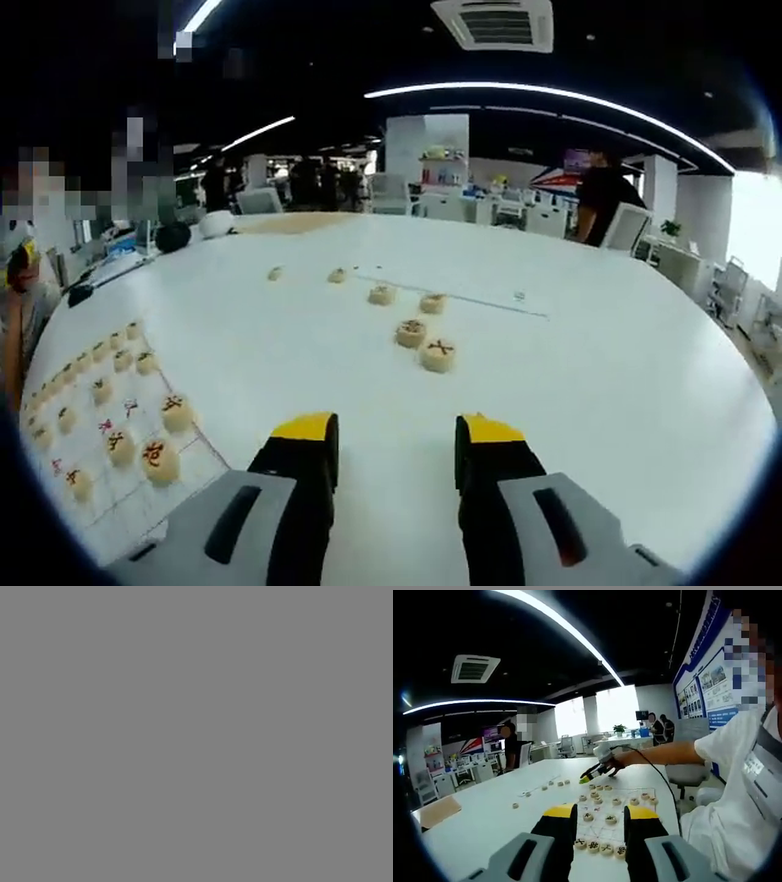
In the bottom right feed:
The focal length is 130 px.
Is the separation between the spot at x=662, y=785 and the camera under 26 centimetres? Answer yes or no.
No

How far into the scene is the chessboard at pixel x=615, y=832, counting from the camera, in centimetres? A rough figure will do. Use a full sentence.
The range from the camera to the chessboard at pixel x=615, y=832 is 24 centimetres.

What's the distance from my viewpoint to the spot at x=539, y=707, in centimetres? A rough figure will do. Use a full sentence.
The spot at x=539, y=707 sits 591 centimetres from the camera.

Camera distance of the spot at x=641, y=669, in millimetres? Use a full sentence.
Seen from the camera, the spot at x=641, y=669 lies at a depth of 3386 millimetres.

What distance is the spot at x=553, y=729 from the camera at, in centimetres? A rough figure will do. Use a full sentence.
From where the picture was taken, the spot at x=553, y=729 is about 592 centimetres away.

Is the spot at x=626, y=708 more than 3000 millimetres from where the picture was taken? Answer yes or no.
Yes

